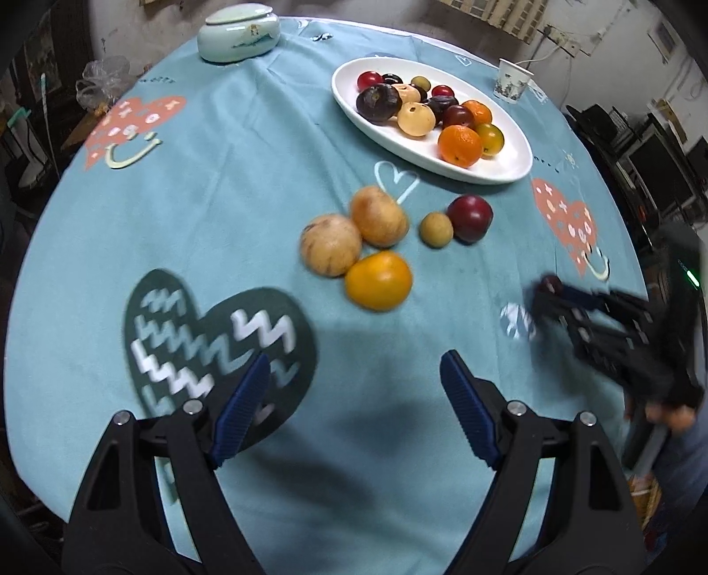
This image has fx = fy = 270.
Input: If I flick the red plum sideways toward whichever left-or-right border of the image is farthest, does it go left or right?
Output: left
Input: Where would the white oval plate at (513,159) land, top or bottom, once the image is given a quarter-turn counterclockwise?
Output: top
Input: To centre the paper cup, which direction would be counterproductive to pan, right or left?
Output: left
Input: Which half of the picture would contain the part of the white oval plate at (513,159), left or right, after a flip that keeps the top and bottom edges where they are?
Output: left
